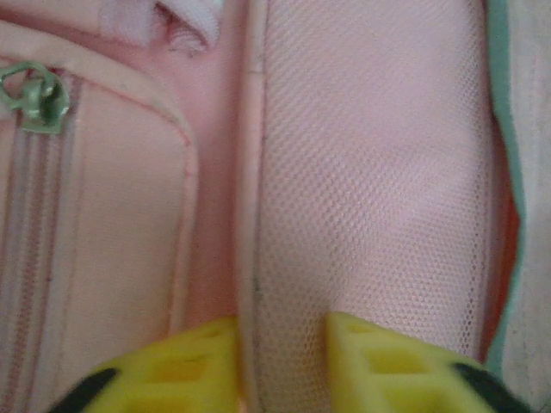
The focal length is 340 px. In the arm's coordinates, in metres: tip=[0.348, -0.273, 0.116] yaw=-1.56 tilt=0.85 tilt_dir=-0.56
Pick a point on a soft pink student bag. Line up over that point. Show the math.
Soft pink student bag: at (278, 163)
Spot straight below the gripper: (284, 329)
Gap right in the picture ~ -0.008 m
Gap up in the picture ~ 0.045 m
Picture right, in the arm's axes = (cos(yaw), sin(yaw)) = (cos(-1.56), sin(-1.56)) = (0.011, -1.000)
Picture up, in the arm's axes = (-sin(yaw), cos(yaw)) = (1.000, 0.011)
Move = gap right * picture right + gap up * picture up = -0.008 * (0.011, -1.000) + 0.045 * (1.000, 0.011) = (0.045, 0.008) m
New position = tip + move = (0.348, -0.273) + (0.045, 0.008) = (0.393, -0.265) m
Length of the move = sqrt(0.045**2 + 0.008**2) = 0.046 m
Lined up before the move (within 0.02 m)? 0.046 >= 0.02, so no
